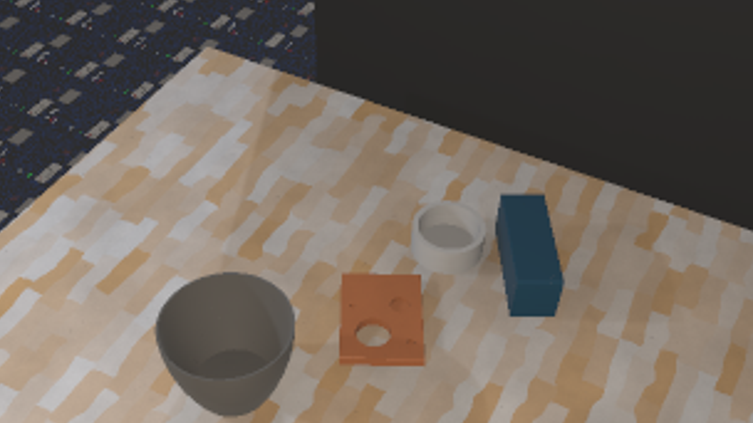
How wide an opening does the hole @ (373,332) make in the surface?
29 mm.
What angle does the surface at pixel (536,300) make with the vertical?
0°.
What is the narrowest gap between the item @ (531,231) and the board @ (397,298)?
71 mm.
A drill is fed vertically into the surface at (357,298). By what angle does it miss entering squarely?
0°.
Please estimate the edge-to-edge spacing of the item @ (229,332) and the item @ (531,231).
182 mm.
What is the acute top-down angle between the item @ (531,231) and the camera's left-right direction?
88°.
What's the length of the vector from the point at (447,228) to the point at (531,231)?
88 mm.
